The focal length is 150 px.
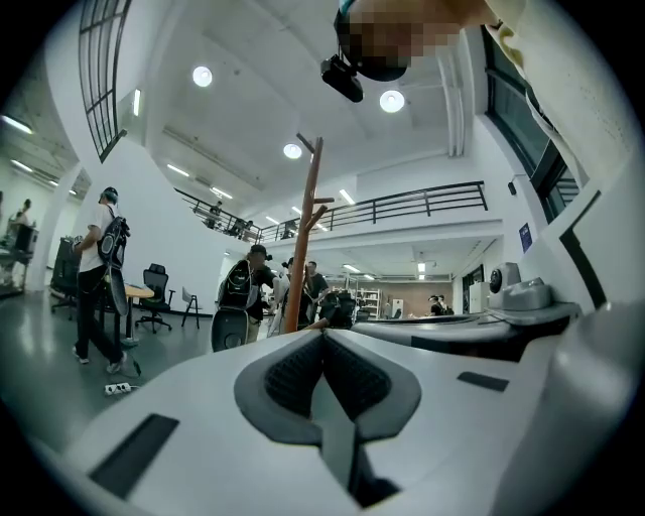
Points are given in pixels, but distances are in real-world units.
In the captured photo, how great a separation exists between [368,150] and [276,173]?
12.505 ft

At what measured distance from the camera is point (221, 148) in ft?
15.690

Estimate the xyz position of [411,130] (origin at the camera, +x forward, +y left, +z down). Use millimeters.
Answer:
(3319, -2639, -3669)

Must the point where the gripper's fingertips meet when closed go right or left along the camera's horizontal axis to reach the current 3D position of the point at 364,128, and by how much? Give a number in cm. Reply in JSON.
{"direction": "right", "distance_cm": 127.8}

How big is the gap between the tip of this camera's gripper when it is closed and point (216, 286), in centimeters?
481.1

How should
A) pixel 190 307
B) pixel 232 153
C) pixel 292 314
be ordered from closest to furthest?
pixel 292 314 < pixel 190 307 < pixel 232 153

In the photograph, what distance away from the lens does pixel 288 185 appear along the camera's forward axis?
6454 mm

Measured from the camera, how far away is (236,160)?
17.778 ft

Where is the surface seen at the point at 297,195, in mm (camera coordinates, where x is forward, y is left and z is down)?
(6894, 1103, -2887)

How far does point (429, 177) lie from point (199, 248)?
21.949 ft

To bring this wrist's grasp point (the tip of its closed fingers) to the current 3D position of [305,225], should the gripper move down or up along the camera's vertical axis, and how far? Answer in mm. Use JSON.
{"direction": "up", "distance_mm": 148}

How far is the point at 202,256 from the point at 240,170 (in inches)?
181.26

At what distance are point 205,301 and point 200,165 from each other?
6499mm

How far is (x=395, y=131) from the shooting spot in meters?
3.506

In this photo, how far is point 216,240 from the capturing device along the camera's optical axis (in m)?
3.971

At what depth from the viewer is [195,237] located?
3322mm

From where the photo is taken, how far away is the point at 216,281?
3.813 m

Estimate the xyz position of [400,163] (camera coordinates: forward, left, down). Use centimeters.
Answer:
(408.7, -250.9, -292.1)

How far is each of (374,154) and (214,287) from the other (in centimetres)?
634.8

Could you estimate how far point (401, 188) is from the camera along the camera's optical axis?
408.4 cm

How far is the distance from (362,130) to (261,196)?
5.696m

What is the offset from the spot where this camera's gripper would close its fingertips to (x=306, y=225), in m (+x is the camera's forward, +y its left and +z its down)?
(0.352, 0.052, -0.148)

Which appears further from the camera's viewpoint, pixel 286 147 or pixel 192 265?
pixel 286 147

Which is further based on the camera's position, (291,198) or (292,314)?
(291,198)

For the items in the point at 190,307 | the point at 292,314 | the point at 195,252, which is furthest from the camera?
the point at 195,252

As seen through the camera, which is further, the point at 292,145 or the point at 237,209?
the point at 237,209

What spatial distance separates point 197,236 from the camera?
133.04 inches
